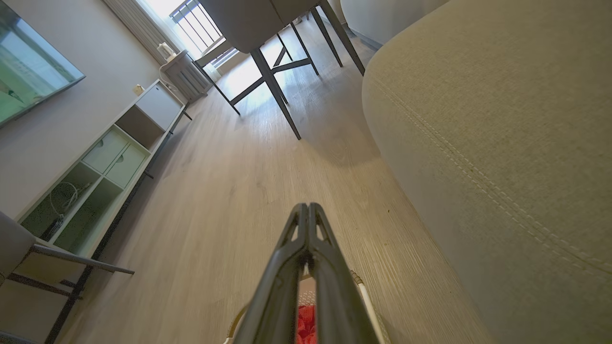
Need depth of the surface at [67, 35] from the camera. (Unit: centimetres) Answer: About 231.6 cm
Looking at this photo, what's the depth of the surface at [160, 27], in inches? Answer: About 127.5 in
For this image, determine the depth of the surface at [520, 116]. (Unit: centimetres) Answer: About 20.9 cm
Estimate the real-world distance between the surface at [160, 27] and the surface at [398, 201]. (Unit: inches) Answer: About 159.8 in
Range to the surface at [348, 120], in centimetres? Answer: About 98.6 cm
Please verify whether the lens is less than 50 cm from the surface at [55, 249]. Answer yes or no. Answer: No
